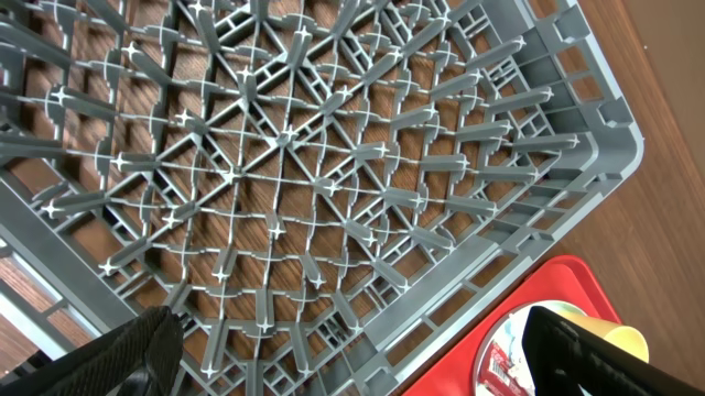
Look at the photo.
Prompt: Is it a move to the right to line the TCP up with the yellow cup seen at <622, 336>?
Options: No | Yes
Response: Yes

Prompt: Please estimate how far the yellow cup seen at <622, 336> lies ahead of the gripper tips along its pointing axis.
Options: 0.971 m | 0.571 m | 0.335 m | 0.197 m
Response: 0.197 m

